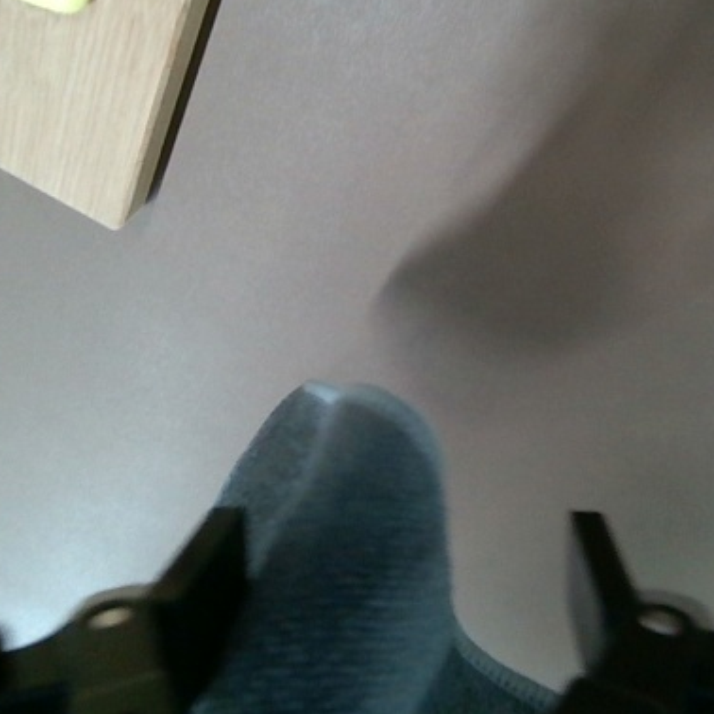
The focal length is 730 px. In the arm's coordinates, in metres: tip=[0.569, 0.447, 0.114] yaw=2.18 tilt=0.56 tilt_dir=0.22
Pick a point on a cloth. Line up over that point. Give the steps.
Cloth: pixel (348, 635)
Going straight down, the gripper lands at: (411, 541)
Error right in the picture ≈ -0.005 m
Error up in the picture ≈ 0.006 m (as if seen from straight overhead; perspective puts the point's pixel below the landing spot)
Picture right, in the arm's axes = (cos(yaw), sin(yaw)) = (cos(2.18), sin(2.18)) = (-0.572, 0.820)
Picture up, in the arm's axes = (-sin(yaw), cos(yaw)) = (-0.820, -0.572)
Move = error right × picture right + error up × picture up = -0.005 × (-0.572, 0.820) + 0.006 × (-0.820, -0.572) = (-0.002, -0.008) m
Target = tip + move = (0.569, 0.447) + (-0.002, -0.008) = (0.567, 0.439) m
Length of the move = √((-0.002)² + (-0.008)²) = 0.008 m
Lined up before moving (within 0.02 m)? 0.008 < 0.02, so yes
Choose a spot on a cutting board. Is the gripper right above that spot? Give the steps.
Cutting board: pixel (63, 101)
Going straight down, the gripper lands at: (411, 541)
Error right in the picture ≈ -0.145 m
Error up in the picture ≈ 0.051 m
Picture right, in the arm's axes = (cos(yaw), sin(yaw)) = (cos(2.18), sin(2.18)) = (-0.572, 0.820)
Picture up, in the arm's axes = (-sin(yaw), cos(yaw)) = (-0.820, -0.572)
Move = error right × picture right + error up × picture up = -0.145 × (-0.572, 0.820) + 0.051 × (-0.820, -0.572) = (0.041, -0.148) m
Target = tip + move = (0.569, 0.447) + (0.041, -0.148) = (0.610, 0.299) m
Length of the move = √(0.041² + (-0.148)²) = 0.154 m
Lined up (within 0.02 m)? 0.154 ≥ 0.02, so no
